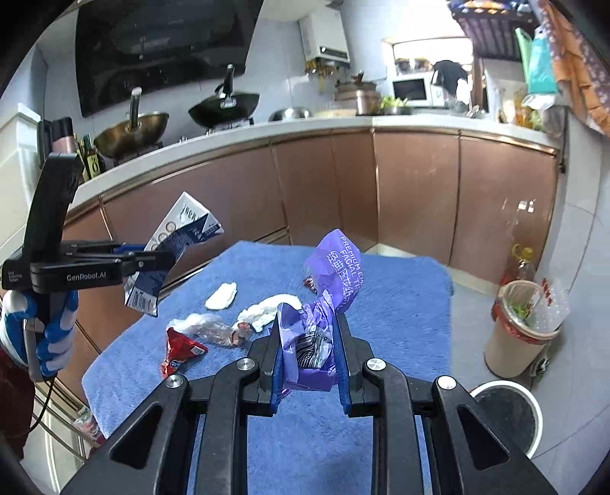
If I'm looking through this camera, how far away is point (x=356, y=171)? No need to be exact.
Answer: About 1.03 metres from the camera.
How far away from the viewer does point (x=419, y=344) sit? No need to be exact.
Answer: 0.30 metres, roughly.
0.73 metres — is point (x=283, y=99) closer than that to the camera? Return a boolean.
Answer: false
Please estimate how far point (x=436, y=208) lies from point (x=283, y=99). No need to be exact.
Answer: I'd say 1.11 metres.
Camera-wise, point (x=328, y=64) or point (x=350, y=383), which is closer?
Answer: Point (x=350, y=383), it seems.
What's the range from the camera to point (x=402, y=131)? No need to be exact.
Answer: Approximately 0.91 metres.
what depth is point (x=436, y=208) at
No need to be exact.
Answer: The depth is 0.96 metres.
